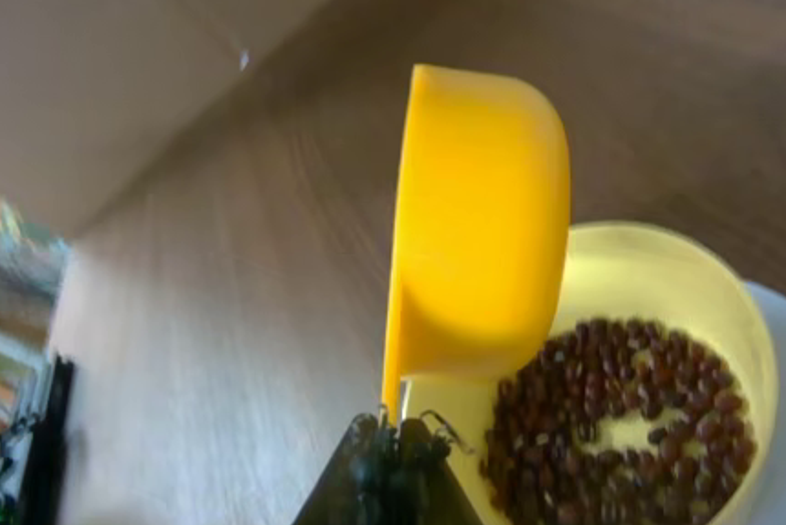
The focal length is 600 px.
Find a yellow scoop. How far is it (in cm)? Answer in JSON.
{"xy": [483, 191], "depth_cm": 9.6}
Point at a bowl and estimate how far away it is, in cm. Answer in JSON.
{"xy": [642, 273], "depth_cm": 21.0}
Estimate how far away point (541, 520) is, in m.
0.199
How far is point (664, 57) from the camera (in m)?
0.373
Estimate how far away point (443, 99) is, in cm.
10.2
